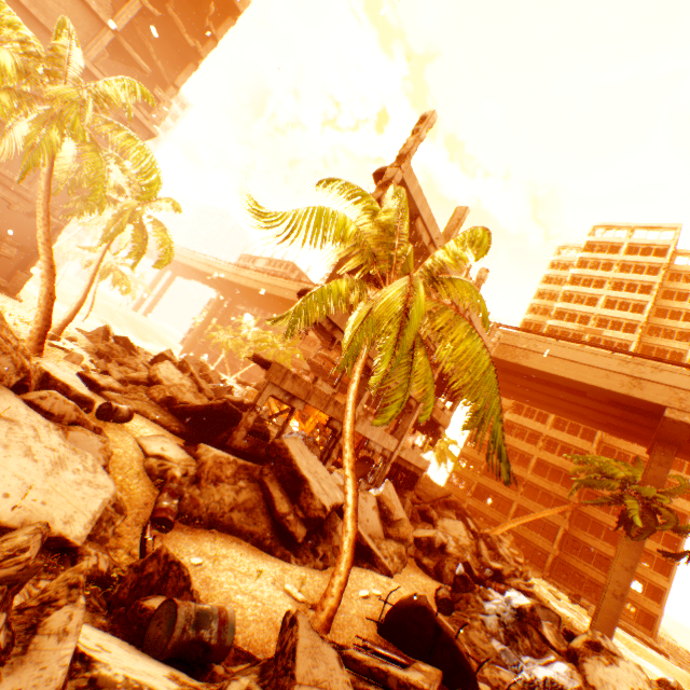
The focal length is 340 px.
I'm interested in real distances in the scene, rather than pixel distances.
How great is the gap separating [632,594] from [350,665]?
5316cm

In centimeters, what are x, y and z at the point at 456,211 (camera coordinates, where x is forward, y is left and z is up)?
(1738, -562, 671)

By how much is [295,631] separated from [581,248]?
61.8m

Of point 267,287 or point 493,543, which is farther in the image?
point 267,287

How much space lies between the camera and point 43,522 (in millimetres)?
4367

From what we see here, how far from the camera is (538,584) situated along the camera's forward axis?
3144cm

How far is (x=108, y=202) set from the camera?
1986cm

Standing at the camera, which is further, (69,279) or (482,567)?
(69,279)

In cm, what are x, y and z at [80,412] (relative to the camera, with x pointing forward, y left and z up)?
(771, 592, -151)

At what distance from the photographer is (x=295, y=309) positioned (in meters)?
8.14

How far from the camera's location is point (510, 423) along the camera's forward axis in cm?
4550

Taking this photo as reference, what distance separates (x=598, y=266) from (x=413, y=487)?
46.5 meters

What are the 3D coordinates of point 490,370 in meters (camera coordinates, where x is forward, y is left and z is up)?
(6.20, -2.61, -0.46)

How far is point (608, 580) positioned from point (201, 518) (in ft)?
99.5

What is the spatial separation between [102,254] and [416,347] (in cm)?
2176

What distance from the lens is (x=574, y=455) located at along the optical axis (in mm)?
21188

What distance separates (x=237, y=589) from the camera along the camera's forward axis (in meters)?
6.83

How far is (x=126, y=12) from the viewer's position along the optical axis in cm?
2336

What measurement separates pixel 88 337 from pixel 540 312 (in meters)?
61.5

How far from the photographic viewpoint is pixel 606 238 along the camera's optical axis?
165 ft

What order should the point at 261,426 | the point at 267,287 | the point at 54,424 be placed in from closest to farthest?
the point at 54,424, the point at 261,426, the point at 267,287

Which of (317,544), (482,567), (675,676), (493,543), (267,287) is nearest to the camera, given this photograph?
(317,544)

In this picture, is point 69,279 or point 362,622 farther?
point 69,279
